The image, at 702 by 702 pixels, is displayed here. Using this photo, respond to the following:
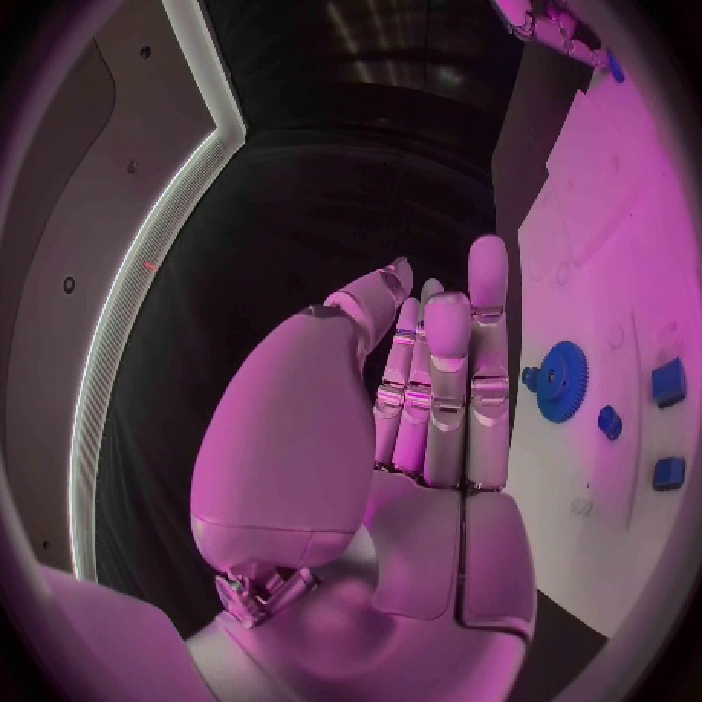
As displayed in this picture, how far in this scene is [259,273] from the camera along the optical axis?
2.497 ft

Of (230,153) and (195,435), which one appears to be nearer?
(195,435)

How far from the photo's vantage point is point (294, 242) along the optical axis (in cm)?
77.1

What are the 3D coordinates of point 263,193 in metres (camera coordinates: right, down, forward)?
(-0.451, -0.653, 0.910)

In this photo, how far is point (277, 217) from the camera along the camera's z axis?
2.727 feet

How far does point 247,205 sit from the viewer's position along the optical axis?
0.91 metres

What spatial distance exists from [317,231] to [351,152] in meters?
0.47

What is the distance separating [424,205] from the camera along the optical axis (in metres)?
0.72

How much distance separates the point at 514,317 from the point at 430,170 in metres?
0.82

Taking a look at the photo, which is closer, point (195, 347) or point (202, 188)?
point (195, 347)

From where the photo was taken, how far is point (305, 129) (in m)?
1.05

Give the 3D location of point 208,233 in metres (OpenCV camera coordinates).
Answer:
(-0.776, -0.514, 0.916)

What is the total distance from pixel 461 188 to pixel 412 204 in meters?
0.25

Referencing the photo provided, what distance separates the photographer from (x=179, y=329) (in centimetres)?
77.2

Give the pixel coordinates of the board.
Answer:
(621, 254)

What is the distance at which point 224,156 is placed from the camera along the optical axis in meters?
1.11

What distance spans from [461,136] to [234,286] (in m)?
1.22

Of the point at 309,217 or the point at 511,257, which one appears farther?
the point at 309,217
